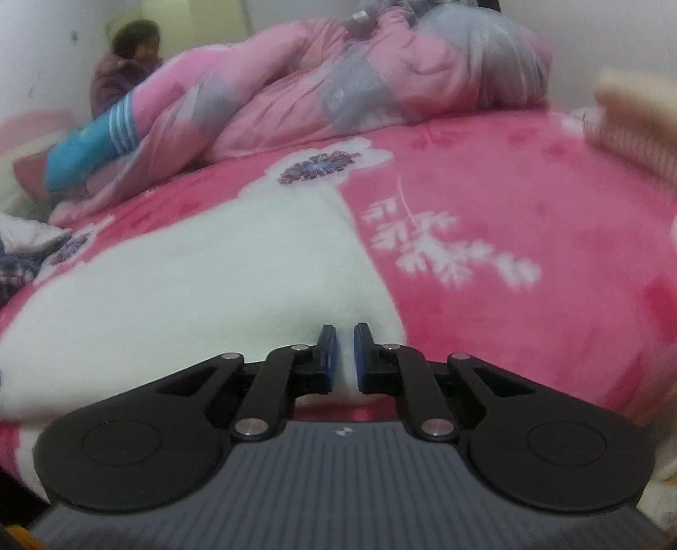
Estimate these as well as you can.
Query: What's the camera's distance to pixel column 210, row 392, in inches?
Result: about 2.6 inches
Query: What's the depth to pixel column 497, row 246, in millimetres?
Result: about 215 millimetres
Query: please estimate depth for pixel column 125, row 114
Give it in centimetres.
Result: about 63.4 centimetres
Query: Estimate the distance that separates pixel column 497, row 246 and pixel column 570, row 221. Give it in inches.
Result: about 3.3 inches
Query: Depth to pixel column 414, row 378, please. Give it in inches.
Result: about 3.1 inches
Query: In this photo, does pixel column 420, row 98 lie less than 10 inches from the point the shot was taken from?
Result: no
